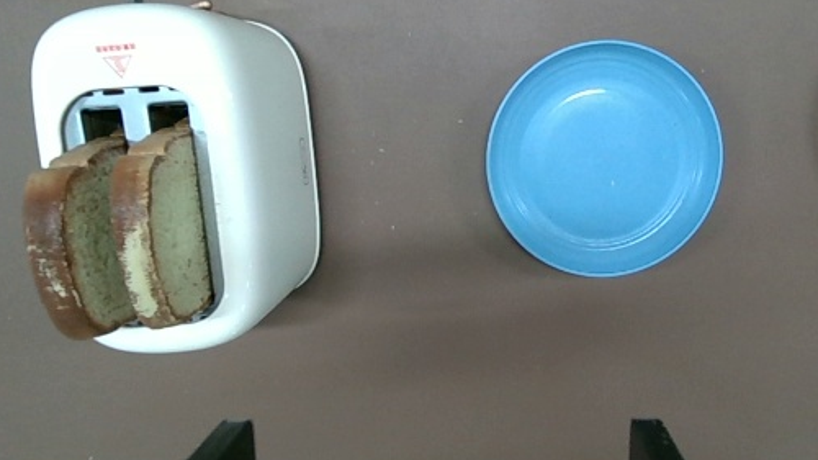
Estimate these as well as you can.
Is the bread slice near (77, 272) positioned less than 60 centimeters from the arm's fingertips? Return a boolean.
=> True
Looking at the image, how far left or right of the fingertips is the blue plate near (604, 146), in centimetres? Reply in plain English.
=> It comes to 11.3 centimeters to the right.
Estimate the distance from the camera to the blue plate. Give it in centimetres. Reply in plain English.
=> It's about 54.6 centimeters away.
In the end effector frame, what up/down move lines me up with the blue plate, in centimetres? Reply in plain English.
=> You need 6.9 centimeters up.
